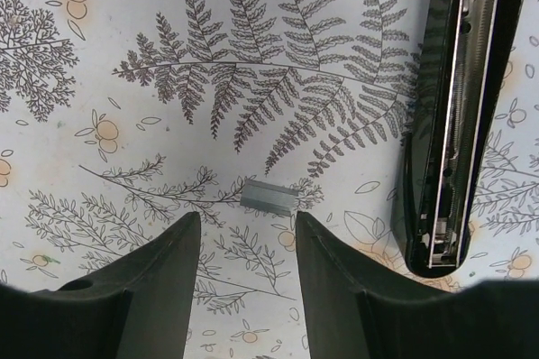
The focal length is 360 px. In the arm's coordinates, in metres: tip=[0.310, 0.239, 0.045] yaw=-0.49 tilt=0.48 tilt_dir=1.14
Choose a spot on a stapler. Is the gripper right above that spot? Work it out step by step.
Stapler: at (455, 107)
Spot straight below the gripper: (250, 189)
Gap right in the picture ≈ 0.077 m
Gap up in the picture ≈ 0.047 m
Picture right, in the arm's axes = (cos(yaw), sin(yaw)) = (cos(-0.49), sin(-0.49)) = (0.882, -0.471)
Picture up, in the arm's axes = (-sin(yaw), cos(yaw)) = (0.471, 0.882)
Move = gap right · picture right + gap up · picture up = 0.077 · (0.882, -0.471) + 0.047 · (0.471, 0.882) = (0.090, 0.005) m
Target = tip + move = (0.310, 0.239) + (0.090, 0.005) = (0.400, 0.244) m
Length of the move = √(0.090² + 0.005²) = 0.090 m
Lined up (within 0.02 m)? 0.090 ≥ 0.02, so no
